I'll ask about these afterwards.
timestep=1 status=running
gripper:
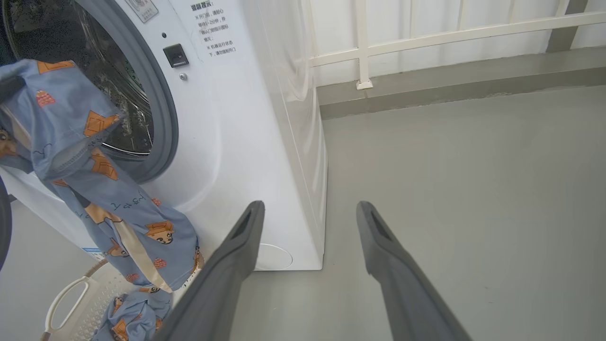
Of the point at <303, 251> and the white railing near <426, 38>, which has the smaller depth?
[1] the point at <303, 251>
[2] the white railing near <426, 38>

[1] the point at <303, 251>

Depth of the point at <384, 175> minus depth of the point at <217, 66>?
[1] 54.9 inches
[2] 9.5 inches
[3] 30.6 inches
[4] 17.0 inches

[4] 17.0 inches

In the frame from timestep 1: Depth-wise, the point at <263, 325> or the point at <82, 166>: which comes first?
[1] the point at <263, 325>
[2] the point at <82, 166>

[2] the point at <82, 166>

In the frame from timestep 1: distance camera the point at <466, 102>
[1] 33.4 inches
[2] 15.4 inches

[1] 33.4 inches

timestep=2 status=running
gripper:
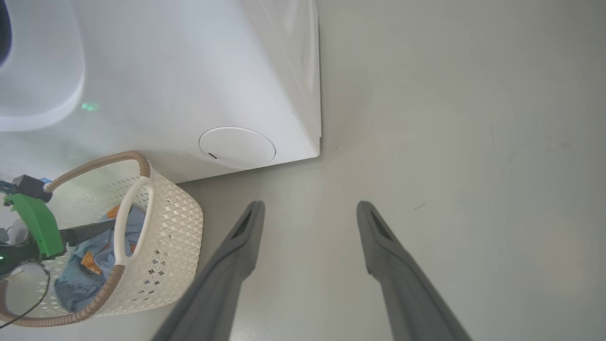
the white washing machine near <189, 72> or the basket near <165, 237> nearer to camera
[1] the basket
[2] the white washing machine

[2] the white washing machine

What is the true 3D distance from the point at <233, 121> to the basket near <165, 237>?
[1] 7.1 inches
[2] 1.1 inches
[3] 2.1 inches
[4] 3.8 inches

[1] 7.1 inches

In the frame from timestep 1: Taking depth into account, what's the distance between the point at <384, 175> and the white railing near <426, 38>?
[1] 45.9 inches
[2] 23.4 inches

[2] 23.4 inches

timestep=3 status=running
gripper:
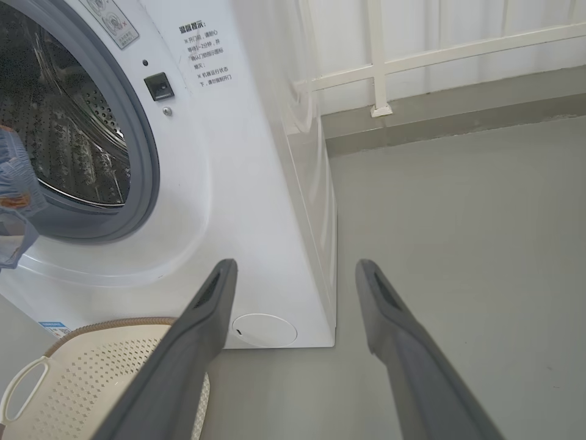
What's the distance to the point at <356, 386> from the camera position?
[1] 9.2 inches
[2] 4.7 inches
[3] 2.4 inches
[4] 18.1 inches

[4] 18.1 inches

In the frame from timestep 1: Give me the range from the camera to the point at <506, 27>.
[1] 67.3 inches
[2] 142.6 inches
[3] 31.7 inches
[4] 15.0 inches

[3] 31.7 inches

